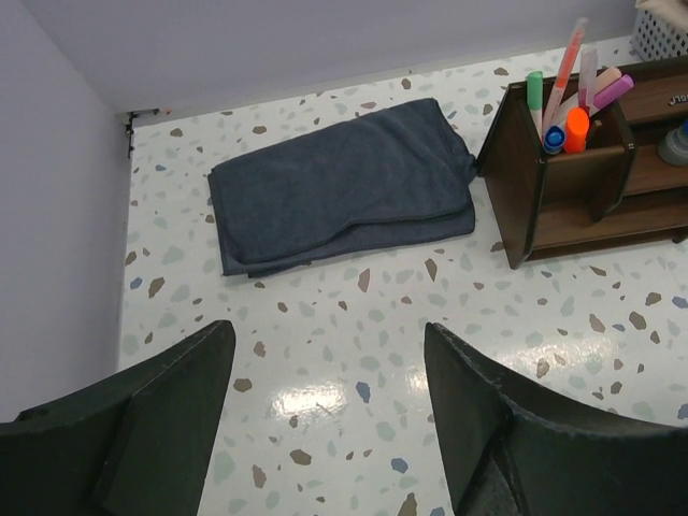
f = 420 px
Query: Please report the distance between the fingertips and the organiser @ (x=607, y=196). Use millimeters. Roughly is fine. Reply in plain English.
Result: Right now, the organiser @ (x=607, y=196) is 353 mm from the gripper tips.
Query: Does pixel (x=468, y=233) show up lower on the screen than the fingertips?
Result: No.
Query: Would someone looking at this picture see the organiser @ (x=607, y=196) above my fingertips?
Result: Yes.
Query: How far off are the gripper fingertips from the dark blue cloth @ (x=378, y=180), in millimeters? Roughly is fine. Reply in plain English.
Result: Right now, the dark blue cloth is 367 mm from the gripper tips.
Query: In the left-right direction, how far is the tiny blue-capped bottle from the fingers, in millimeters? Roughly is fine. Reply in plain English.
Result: The side-to-side move that centers the gripper on the tiny blue-capped bottle is 304 mm right.
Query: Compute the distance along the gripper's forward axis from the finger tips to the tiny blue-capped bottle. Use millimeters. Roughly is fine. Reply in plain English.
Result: The forward distance from the fingertips along the approach axis to the tiny blue-capped bottle is 245 mm.
